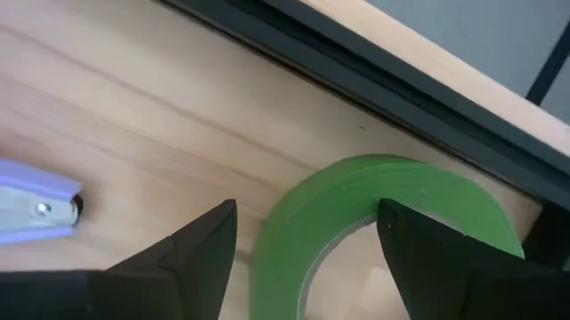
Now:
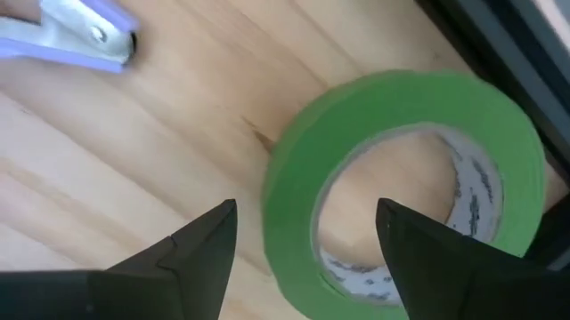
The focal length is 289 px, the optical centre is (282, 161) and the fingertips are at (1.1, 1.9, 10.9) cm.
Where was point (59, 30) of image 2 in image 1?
[5, 216]
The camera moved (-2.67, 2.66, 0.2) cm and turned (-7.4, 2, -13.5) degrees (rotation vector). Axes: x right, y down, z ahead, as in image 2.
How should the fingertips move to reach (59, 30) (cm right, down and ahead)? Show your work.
Match in image 1: (5, 216)
Lens distortion: small
With the camera's turn undone = (5, 216) rotated by (7.4, -2, 13.5) degrees = (-16, 110)
Shift in y = 110 - 30 = 80 px
Pixels from centre = 110 - 161 = -51 px
Depth = (focal length * move down - pixels from centre * move ahead) / shift = (289 * 2.66 - (-51) * 0.2) / 80 = (768.74 - (-10.2)) / 80 = 778.94 / 80 = 9.7 cm
Right of the camera = (x - centre x) * depth / focal length = (59 - 282) * 9.7 / 289 = -7.5 cm
Down from the camera = (y - centre y) * depth / focal length = (30 - 161) * 9.7 / 289 = -4.4 cm
Offset = (right, down, depth) - fingertips = (-7.5, -4.4, 9.7) - (1.1, 1.9, 10.9) = (-8.6, -6.3, -1.2) cm
If I closed now, would that point be between the fingertips? no
